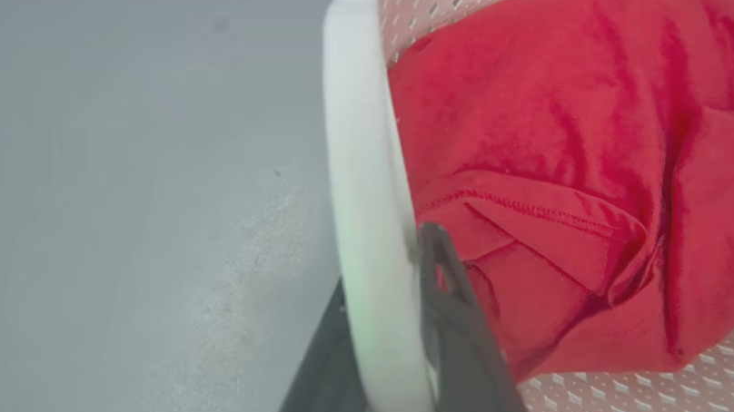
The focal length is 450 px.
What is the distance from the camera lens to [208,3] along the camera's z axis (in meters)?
0.27

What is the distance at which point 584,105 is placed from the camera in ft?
0.67

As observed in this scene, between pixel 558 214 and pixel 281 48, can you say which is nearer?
pixel 558 214

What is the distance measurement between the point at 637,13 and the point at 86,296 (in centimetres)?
32.4

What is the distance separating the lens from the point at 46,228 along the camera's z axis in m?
0.26

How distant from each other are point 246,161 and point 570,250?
7.06 inches

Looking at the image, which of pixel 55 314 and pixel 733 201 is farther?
pixel 55 314

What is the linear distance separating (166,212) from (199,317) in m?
0.06

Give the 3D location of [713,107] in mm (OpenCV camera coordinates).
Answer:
(171, -49, 201)

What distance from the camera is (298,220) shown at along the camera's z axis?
262mm

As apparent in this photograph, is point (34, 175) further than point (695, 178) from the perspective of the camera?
Yes

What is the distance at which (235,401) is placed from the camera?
253 millimetres

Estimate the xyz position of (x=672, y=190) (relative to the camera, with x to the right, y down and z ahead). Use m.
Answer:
(0.148, -0.008, 0.200)

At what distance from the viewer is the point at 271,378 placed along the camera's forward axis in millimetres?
255

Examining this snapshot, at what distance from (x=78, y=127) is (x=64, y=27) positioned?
5.7 centimetres

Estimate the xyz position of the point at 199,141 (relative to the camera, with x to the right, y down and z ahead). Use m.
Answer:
(-0.093, -0.036, 0.261)

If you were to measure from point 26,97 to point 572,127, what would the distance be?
0.944 ft

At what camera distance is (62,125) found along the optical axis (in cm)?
25.8

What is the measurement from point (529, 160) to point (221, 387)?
8.01 inches

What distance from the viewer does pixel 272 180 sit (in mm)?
262

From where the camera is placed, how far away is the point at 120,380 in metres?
0.25
